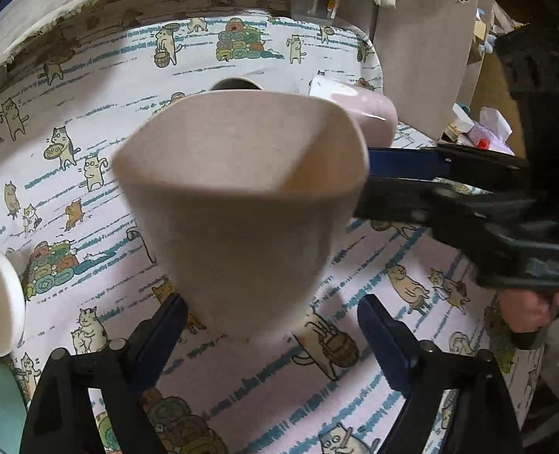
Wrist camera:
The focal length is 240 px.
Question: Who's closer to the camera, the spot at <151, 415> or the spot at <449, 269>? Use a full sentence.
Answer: The nearer to the camera, of the spot at <151, 415> and the spot at <449, 269>, is the spot at <151, 415>.

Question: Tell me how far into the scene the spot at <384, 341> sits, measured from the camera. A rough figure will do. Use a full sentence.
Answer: The camera depth at the spot at <384, 341> is 81 mm.

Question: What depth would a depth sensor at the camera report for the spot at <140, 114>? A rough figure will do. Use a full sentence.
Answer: Relative to the camera, the spot at <140, 114> sits at a depth of 219 mm.

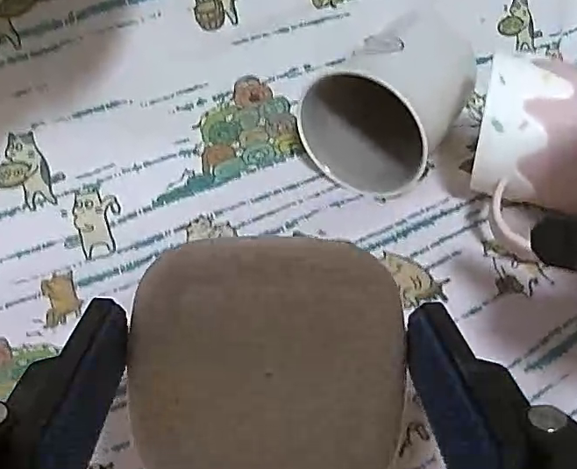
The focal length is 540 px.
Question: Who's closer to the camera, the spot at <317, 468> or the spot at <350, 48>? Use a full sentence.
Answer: The nearer to the camera, of the spot at <317, 468> and the spot at <350, 48>, is the spot at <317, 468>.

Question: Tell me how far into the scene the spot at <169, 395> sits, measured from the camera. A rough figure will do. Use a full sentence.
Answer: The camera depth at the spot at <169, 395> is 116 mm.

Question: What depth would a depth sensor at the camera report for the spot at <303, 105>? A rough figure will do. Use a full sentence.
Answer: Relative to the camera, the spot at <303, 105> sits at a depth of 313 mm.

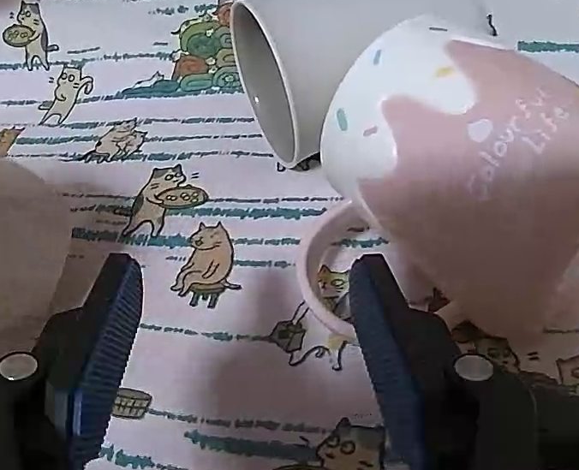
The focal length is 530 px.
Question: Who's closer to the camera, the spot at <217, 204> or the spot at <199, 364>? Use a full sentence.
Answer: The nearer to the camera, of the spot at <217, 204> and the spot at <199, 364>, is the spot at <199, 364>.

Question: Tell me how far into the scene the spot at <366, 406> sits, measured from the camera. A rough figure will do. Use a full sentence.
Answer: The camera depth at the spot at <366, 406> is 168 mm.

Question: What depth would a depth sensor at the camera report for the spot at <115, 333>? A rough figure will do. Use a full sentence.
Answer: Relative to the camera, the spot at <115, 333> sits at a depth of 102 mm.

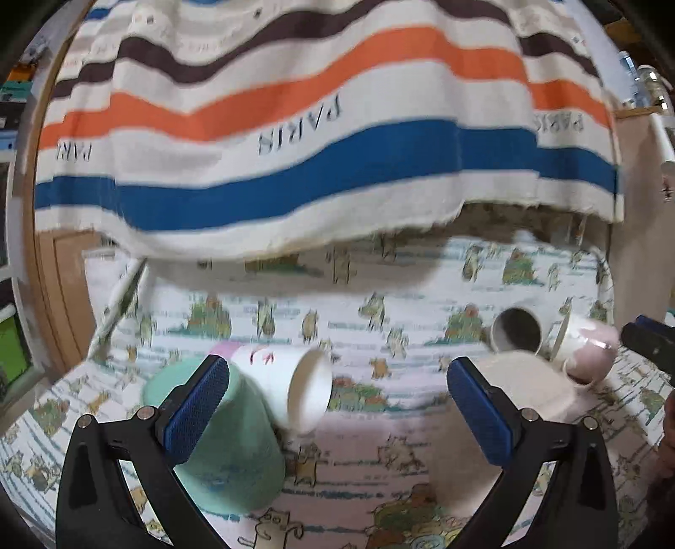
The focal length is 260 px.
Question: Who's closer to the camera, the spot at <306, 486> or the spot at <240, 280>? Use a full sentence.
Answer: The nearer to the camera, of the spot at <306, 486> and the spot at <240, 280>, is the spot at <306, 486>.

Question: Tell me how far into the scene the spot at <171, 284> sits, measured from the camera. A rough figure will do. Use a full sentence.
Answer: The camera depth at the spot at <171, 284> is 350 mm.

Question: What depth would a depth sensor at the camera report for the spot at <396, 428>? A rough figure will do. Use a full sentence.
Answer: Relative to the camera, the spot at <396, 428> sits at a depth of 207 mm.

